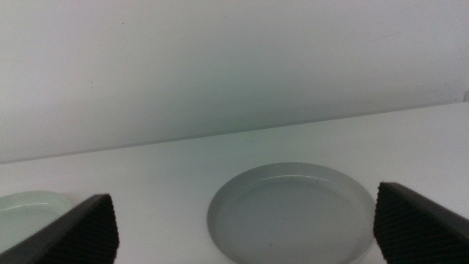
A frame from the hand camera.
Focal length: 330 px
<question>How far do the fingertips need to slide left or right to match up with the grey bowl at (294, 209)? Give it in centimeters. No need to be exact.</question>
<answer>Best guess: 7 cm right.</answer>
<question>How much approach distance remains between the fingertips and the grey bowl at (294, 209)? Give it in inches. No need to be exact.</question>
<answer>Roughly 10 in ahead of the tips.</answer>
